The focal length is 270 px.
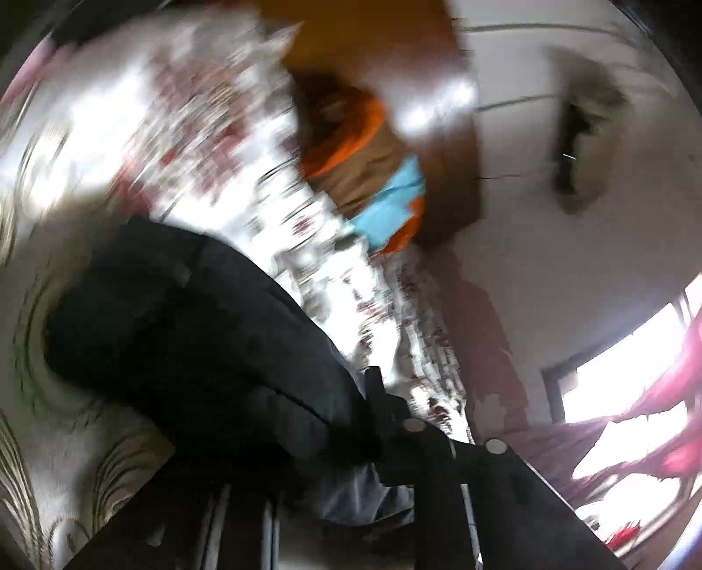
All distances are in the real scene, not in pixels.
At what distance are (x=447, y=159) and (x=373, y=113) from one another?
1.902 ft

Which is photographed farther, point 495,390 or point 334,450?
point 495,390

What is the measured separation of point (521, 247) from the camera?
1203 millimetres

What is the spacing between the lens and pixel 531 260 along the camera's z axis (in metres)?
1.17

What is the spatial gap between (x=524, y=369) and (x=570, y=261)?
0.66 m

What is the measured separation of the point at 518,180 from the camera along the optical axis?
105.0cm

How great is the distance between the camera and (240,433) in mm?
69

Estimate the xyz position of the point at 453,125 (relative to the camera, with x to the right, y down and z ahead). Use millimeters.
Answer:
(323, -539, 652)

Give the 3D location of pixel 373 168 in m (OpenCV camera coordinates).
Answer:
(0.043, -0.228, 0.425)

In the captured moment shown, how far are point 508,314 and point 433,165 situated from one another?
81.4 cm

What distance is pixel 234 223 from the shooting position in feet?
0.56

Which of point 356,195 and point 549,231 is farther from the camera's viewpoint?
point 549,231

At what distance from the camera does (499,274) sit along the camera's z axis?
1218 millimetres

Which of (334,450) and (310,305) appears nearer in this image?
(334,450)

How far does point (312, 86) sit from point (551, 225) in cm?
141.9

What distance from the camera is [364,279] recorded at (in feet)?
1.44

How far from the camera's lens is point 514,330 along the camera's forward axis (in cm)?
113.3

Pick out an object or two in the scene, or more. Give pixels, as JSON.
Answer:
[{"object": "jacket", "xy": [197, 329]}]
